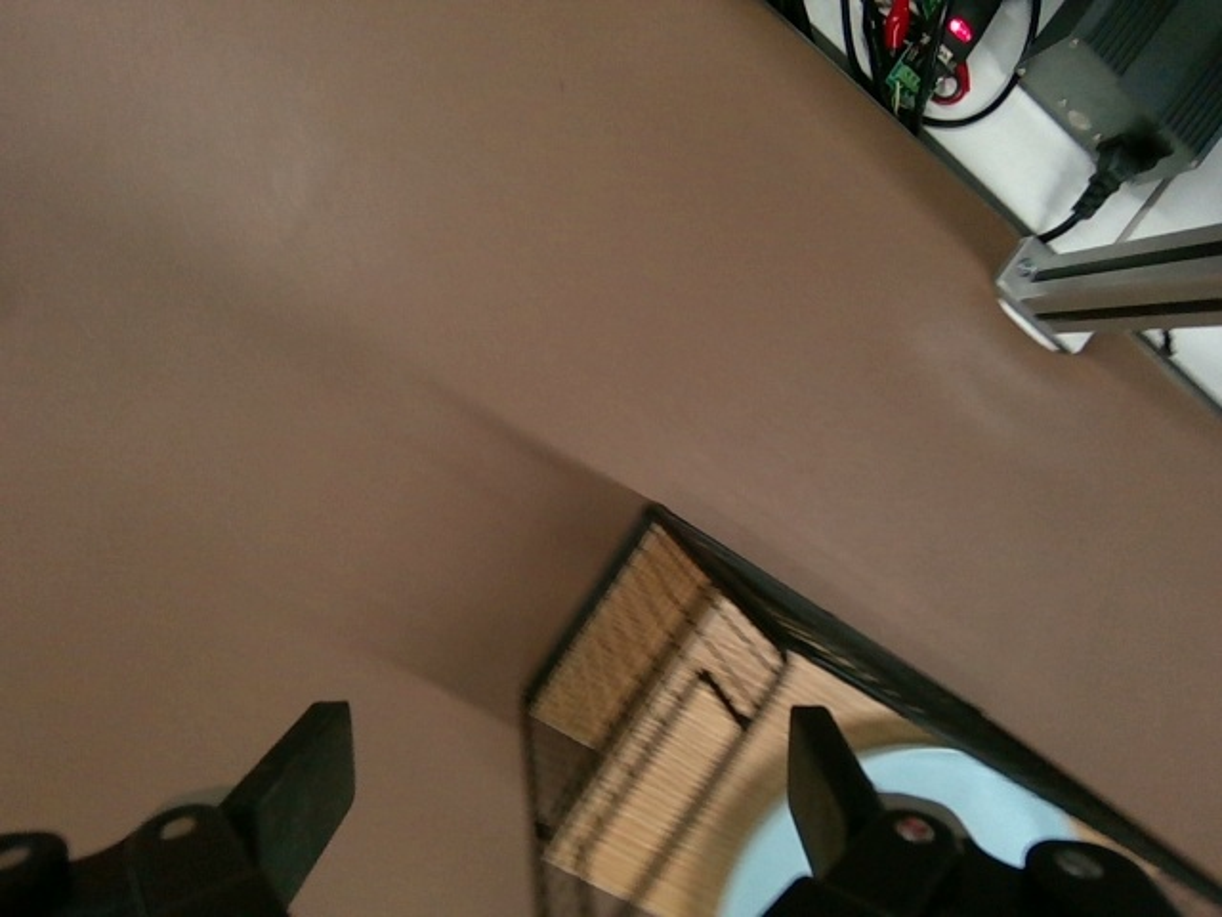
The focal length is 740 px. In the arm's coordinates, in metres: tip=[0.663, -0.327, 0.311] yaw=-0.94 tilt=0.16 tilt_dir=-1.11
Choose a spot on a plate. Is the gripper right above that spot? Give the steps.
Plate: pixel (917, 789)
Going straight down, the gripper lands at: (525, 509)
Error right in the picture ≈ 0.178 m
Error up in the picture ≈ -0.117 m
Picture right, in the arm's axes = (cos(yaw), sin(yaw)) = (cos(-0.94), sin(-0.94)) = (0.590, -0.808)
Picture up, in the arm's axes = (-sin(yaw), cos(yaw)) = (0.808, 0.590)
Move = error right × picture right + error up × picture up = 0.178 × (0.590, -0.808) + (-0.117) × (0.808, 0.590) = (0.010, -0.213) m
Goal = tip + move = (0.663, -0.327) + (0.010, -0.213) = (0.673, -0.540) m
Length of the move = √(0.010² + (-0.213)²) = 0.213 m
Lined up (within 0.02 m)? 0.213 ≥ 0.02, so no
